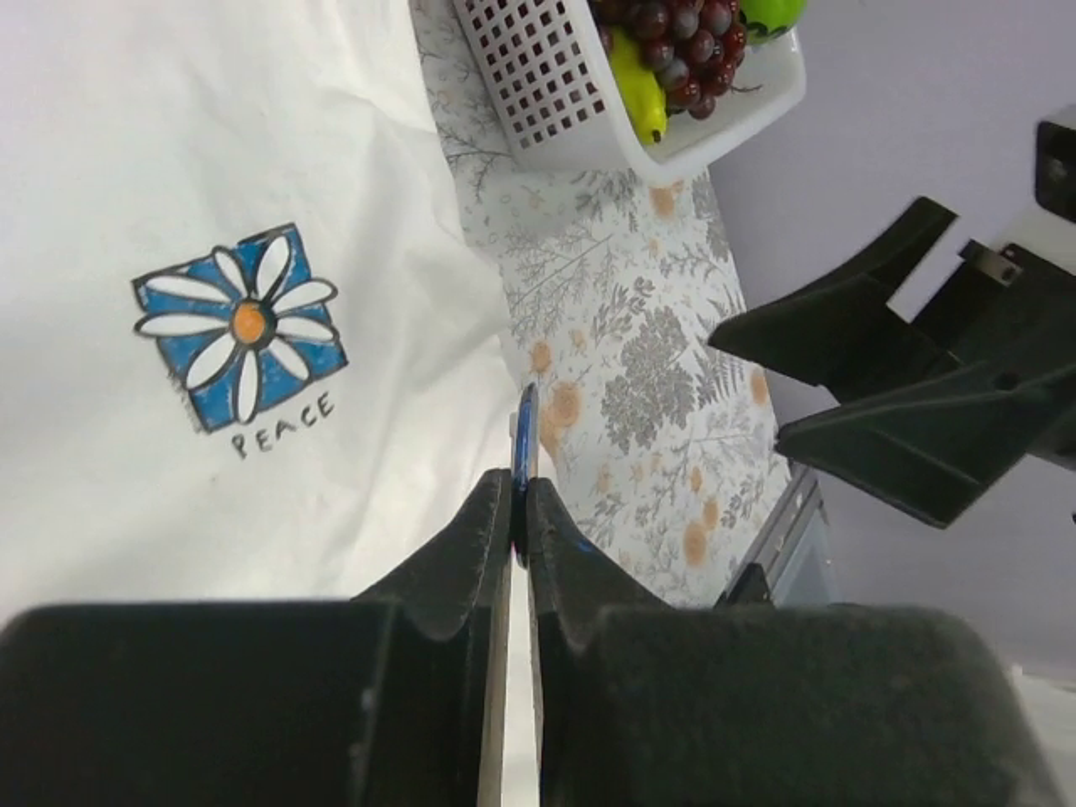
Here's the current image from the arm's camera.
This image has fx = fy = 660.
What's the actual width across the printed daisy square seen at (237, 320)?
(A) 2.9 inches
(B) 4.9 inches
(A)
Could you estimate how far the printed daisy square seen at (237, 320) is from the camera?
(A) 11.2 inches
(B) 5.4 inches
(A)
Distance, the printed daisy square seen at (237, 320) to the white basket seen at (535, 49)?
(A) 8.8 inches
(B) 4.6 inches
(A)
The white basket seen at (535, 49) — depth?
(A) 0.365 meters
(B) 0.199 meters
(A)
